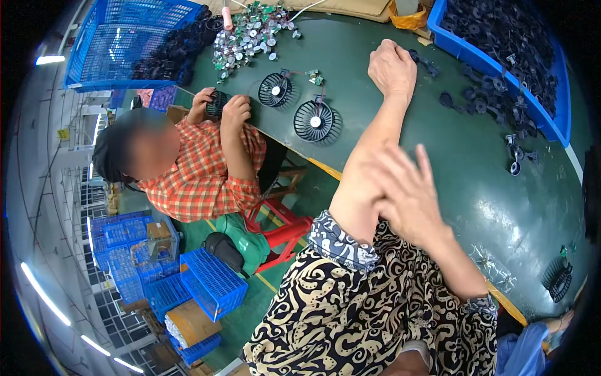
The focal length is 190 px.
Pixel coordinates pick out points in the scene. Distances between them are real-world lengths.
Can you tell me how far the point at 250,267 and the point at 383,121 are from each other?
0.862 meters

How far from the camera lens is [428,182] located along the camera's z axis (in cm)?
23.7

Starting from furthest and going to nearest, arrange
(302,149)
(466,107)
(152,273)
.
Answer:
(152,273) → (302,149) → (466,107)

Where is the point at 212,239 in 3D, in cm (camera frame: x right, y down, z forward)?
(-47.9, 23.0, 92.0)

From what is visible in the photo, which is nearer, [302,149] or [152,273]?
[302,149]

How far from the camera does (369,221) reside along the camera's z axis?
0.240 meters

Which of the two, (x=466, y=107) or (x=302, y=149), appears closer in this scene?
(x=466, y=107)

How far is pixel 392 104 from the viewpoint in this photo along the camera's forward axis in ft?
0.858

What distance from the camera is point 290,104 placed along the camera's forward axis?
0.426 metres

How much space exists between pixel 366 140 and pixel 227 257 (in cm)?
86.2

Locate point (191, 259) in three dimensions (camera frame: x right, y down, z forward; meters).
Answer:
(-1.106, 0.631, 1.602)

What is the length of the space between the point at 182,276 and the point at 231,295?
2.340ft

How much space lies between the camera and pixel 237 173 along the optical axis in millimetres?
538

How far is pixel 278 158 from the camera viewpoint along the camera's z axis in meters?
0.896

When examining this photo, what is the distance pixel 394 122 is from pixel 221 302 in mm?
1814

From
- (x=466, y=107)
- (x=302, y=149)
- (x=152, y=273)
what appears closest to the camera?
(x=466, y=107)

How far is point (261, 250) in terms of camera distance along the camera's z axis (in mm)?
880

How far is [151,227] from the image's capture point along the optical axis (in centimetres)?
201.3

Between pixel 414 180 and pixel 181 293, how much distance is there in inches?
117.39

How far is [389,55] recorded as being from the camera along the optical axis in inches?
9.46

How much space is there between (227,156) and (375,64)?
0.443m

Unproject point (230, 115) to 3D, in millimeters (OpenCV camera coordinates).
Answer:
(-187, -205, 439)
